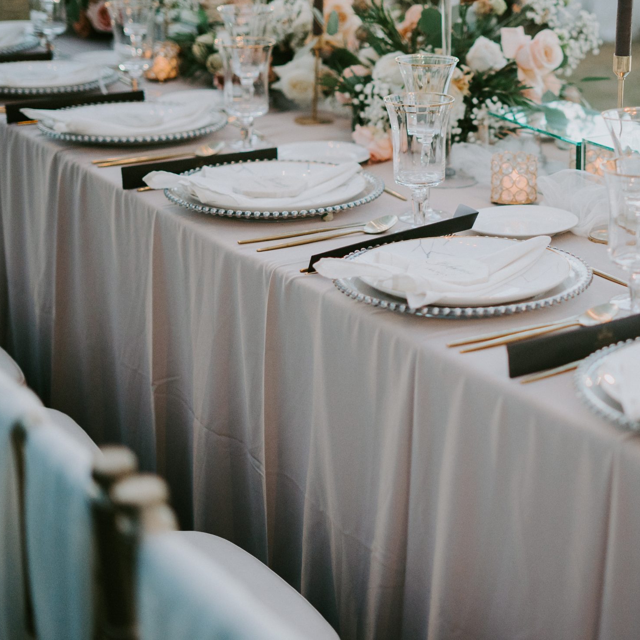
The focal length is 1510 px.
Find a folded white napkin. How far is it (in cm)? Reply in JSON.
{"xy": [440, 272], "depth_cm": 189.3}
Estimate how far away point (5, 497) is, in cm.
147.6
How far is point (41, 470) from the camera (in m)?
1.390
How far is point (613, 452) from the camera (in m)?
1.557
